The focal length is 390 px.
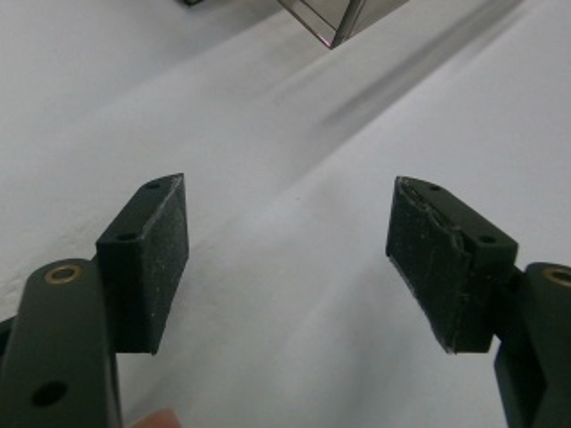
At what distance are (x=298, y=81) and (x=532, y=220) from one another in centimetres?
10.5

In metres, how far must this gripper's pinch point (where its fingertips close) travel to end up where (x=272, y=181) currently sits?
0.031

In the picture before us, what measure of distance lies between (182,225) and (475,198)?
10.9 cm

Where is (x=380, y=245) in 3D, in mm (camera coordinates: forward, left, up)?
(133, -32, -11)

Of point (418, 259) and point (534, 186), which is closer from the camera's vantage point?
point (418, 259)

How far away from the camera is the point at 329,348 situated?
0.115 metres

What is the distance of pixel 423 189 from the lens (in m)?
0.098

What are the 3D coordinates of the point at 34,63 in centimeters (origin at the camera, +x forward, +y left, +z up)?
(14.4, 9.8, 5.9)

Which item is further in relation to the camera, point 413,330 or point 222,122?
point 222,122

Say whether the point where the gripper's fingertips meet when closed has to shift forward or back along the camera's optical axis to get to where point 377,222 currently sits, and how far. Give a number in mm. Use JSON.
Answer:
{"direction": "forward", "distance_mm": 29}

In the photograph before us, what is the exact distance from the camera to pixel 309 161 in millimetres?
144

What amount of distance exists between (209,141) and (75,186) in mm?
48

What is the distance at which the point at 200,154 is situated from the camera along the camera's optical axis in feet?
0.453

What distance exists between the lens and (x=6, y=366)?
0.164 feet

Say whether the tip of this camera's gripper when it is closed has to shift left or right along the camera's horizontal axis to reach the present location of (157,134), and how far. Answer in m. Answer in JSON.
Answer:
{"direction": "left", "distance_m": 0.045}

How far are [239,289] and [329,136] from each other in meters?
0.069

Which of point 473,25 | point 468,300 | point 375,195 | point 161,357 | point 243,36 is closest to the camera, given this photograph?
point 468,300

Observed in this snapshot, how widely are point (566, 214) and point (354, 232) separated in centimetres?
8.6

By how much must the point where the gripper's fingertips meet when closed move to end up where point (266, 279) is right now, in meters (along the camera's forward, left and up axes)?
(0.013, 0.005, -0.025)

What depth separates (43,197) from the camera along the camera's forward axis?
12.1 centimetres

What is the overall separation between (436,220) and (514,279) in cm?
1.8

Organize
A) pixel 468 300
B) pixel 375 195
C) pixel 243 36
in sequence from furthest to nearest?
pixel 243 36 → pixel 375 195 → pixel 468 300

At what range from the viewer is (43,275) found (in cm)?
6.9

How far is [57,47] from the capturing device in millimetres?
150

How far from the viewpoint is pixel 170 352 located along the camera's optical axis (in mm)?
107

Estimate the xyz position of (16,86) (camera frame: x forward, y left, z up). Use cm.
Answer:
(13.9, 10.1, 4.8)

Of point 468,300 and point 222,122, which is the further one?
point 222,122
